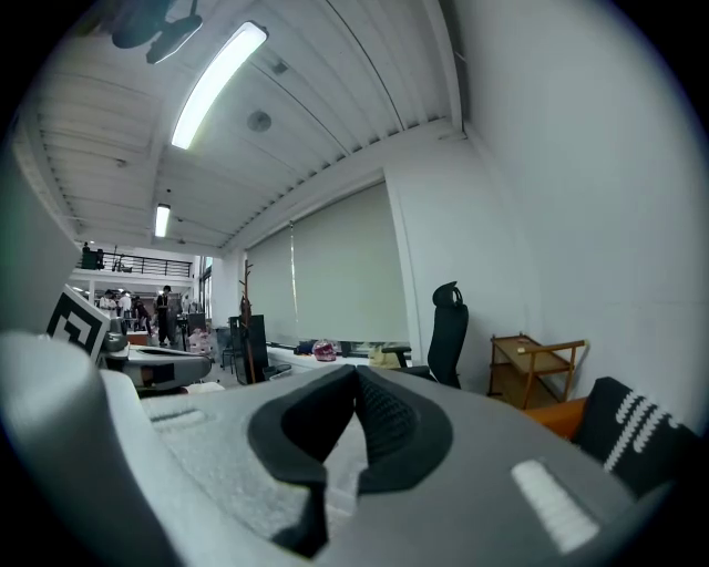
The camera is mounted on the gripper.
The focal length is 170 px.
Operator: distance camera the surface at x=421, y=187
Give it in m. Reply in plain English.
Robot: Looks like 1.49 metres.
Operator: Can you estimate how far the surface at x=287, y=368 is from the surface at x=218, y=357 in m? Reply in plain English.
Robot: The distance is about 2.04 metres.
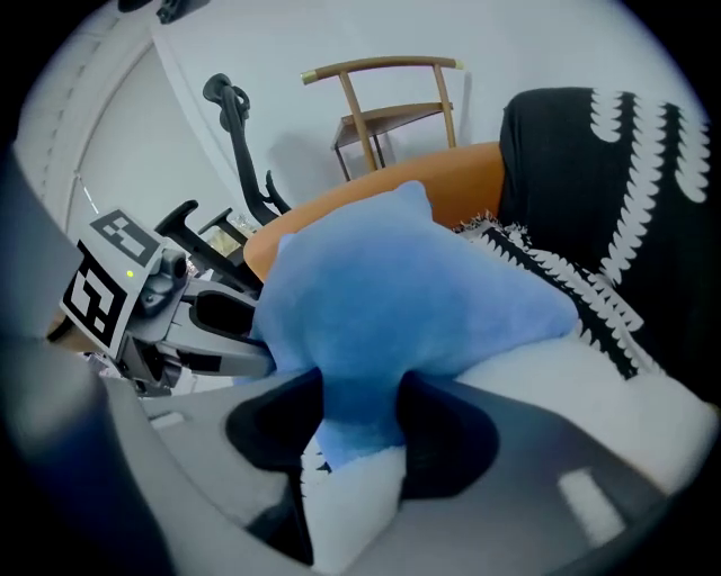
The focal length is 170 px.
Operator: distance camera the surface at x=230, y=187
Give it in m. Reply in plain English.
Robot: Looks like 0.84 metres.
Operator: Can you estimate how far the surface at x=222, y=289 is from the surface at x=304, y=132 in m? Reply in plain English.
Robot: The distance is about 1.06 metres.
